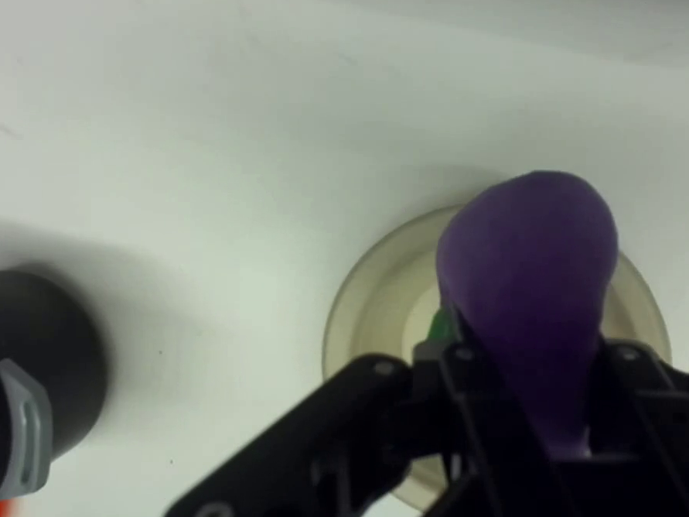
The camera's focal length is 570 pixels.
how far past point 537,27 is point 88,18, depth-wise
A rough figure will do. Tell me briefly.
Just about 0.05 m.
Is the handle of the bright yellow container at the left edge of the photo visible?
The container at the left edge is black rather than bright yellow, and its grey handle is visible.
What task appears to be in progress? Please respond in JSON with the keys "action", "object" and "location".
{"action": "picking up or placing", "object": "purple item", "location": "pale dish"}
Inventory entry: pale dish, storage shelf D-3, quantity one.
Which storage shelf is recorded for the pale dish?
Shelf D-3
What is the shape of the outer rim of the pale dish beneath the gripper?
The outer rim of the dish is round.
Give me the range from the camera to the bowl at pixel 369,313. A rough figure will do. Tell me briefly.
The depth is 0.30 m.
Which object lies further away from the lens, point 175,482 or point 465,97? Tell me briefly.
point 175,482
